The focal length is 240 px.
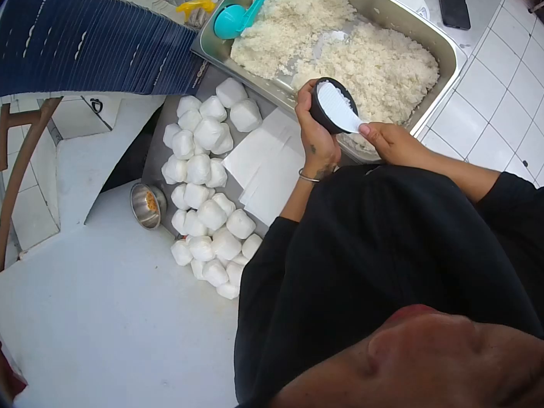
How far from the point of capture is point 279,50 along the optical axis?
0.475m

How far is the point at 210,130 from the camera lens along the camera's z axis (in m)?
0.560

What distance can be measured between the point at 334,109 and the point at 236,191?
1.410ft

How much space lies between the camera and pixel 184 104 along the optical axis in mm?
613

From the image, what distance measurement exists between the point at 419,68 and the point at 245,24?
1.334 ft

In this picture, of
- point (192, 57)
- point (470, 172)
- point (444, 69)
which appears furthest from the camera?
point (192, 57)

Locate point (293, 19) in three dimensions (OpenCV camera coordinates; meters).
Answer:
(0.030, -0.427, 0.427)

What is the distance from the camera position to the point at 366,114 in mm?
458

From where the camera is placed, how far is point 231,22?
44.0 cm

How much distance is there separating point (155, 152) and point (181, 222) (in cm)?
26.0

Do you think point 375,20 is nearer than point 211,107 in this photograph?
Yes

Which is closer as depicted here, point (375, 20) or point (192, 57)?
point (375, 20)

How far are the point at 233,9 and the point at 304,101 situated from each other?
37.4cm

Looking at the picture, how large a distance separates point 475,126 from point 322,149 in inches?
53.80

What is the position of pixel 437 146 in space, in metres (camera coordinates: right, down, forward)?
(0.959, -0.338, 1.109)

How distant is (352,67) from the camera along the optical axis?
0.425m

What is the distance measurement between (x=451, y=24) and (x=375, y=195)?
563 mm

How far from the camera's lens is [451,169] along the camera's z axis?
0.251 meters

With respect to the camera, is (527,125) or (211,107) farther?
(527,125)

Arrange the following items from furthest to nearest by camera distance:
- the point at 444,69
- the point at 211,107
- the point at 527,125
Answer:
1. the point at 527,125
2. the point at 211,107
3. the point at 444,69

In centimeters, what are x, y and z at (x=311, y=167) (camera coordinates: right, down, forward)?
(5.8, -5.5, 34.7)

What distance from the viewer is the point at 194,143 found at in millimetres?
637

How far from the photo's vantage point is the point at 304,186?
362 mm
